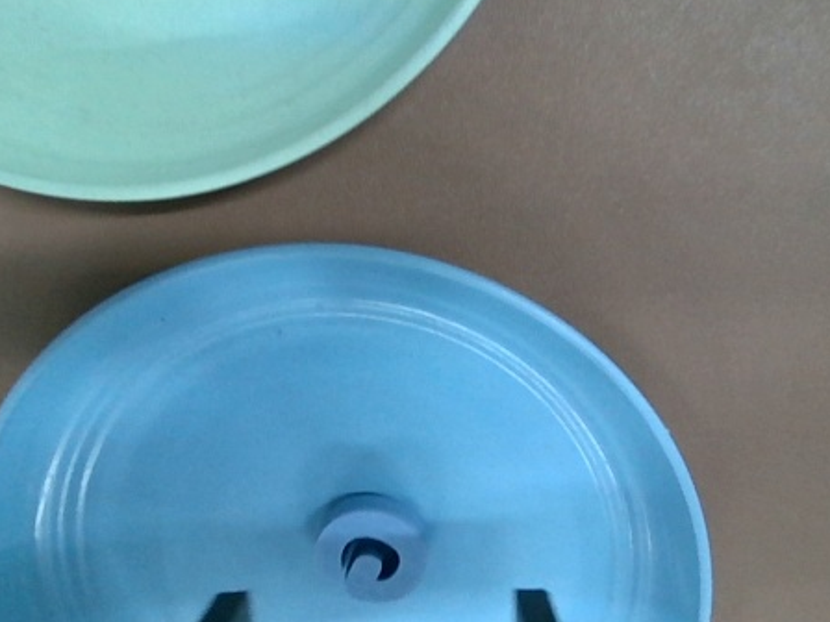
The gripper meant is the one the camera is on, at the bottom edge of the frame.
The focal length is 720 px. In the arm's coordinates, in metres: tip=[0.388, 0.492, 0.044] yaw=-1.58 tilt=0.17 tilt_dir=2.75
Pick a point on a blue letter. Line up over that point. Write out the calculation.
Blue letter: at (369, 548)
Where the gripper would land: (396, 548)
Gap right in the image ≈ -0.007 m
Gap up in the image ≈ -0.001 m
Image right, in the arm's axes = (cos(yaw), sin(yaw)) = (cos(-1.58), sin(-1.58)) = (-0.009, -1.000)
Image up, in the arm's axes = (-sin(yaw), cos(yaw)) = (1.000, -0.009)
Move = gap right × image right + gap up × image up = -0.007 × (-0.009, -1.000) + (-0.001) × (1.000, -0.009) = (-0.001, 0.007) m
New position = tip + move = (0.388, 0.492) + (-0.001, 0.007) = (0.387, 0.499) m
Distance to move = √((-0.001)² + 0.007²) = 0.007 m
Lined up already (within 0.02 m)? 0.007 < 0.02, so yes
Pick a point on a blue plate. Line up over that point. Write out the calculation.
Blue plate: at (165, 448)
Where the gripper would land: (396, 548)
Gap right in the image ≈ -0.061 m
Gap up in the image ≈ 0.026 m
Image right, in the arm's axes = (cos(yaw), sin(yaw)) = (cos(-1.58), sin(-1.58)) = (-0.009, -1.000)
Image up, in the arm's axes = (-sin(yaw), cos(yaw)) = (1.000, -0.009)
Move = gap right × image right + gap up × image up = -0.061 × (-0.009, -1.000) + 0.026 × (1.000, -0.009) = (0.027, 0.061) m
New position = tip + move = (0.388, 0.492) + (0.027, 0.061) = (0.415, 0.553) m
Distance to move = √(0.027² + 0.061²) = 0.067 m
Lined up already (within 0.02 m)? 0.067 ≥ 0.02, so no
